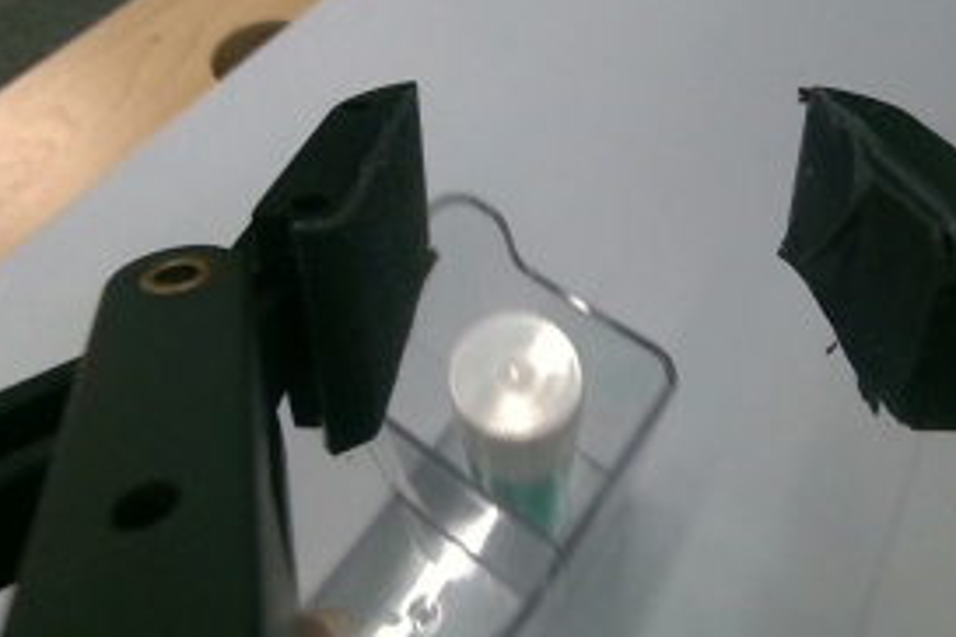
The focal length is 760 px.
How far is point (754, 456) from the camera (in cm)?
23.2
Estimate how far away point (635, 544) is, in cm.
21.5
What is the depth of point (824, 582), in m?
0.211
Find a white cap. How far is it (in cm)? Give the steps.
Location: (516, 365)
Opposite edges: (514, 313), (514, 477)
Span in pixels = 477 - 313 = 164 px
Actual span ~ 3.1 cm
Distance = focal length * actual span / span in pixels = 760 * 3.1 / 164 = 14.4 cm
